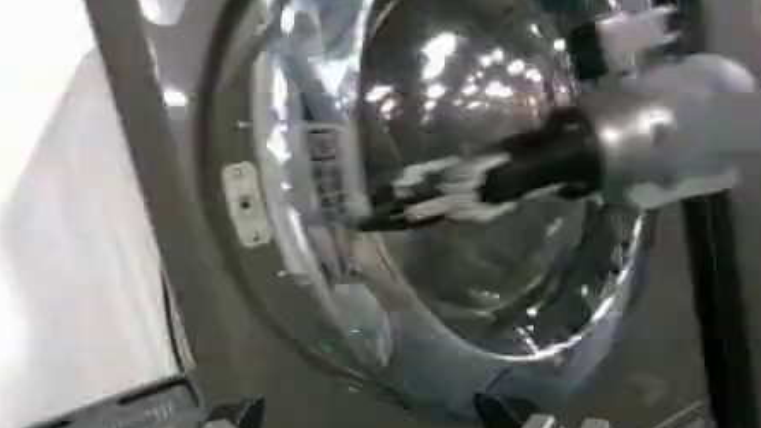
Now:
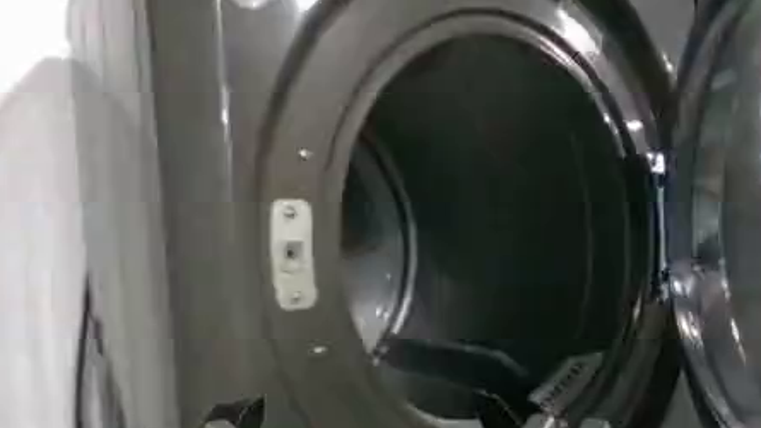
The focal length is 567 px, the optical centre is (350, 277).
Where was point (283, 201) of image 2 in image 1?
[229, 166]
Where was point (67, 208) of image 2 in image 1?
[131, 177]
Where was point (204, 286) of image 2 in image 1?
[182, 241]
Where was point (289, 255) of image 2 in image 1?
[244, 206]
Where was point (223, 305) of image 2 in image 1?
[198, 252]
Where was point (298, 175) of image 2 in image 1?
[237, 143]
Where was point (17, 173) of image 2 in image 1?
[86, 157]
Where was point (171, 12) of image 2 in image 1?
[114, 41]
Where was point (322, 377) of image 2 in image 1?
[287, 293]
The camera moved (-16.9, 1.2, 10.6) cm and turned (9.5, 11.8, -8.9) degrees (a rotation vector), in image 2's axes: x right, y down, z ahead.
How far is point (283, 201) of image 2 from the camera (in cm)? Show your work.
Match in image 1: (229, 166)
Lens distortion: small
Corrected for the turn = (229, 166) rotated by (-9.5, -11.8, 8.9) degrees = (117, 230)
Shift in x = 117 - 283 = -166 px
Pixels from centre = 117 - 350 = -233 px
Depth = (focal length × move right - pixels from centre × move ahead) / shift = (567 × (-16.9) - (-233) × 10.6) / (-166) = (-9582.3 - (-2469.8)) / (-166) = -7112.5 / (-166) = 42.8 cm
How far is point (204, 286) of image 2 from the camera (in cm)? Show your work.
Match in image 1: (182, 241)
Lens distortion: small
Corrected for the turn = (182, 241) rotated by (-9.5, -11.8, 8.9) degrees = (46, 299)
Shift in x = 46 - 204 = -158 px
Pixels from centre = 46 - 350 = -304 px
Depth = (focal length × move right - pixels from centre × move ahead) / shift = (567 × (-16.9) - (-304) × 10.6) / (-158) = (-9582.3 - (-3222.4)) / (-158) = -6359.9 / (-158) = 40.3 cm
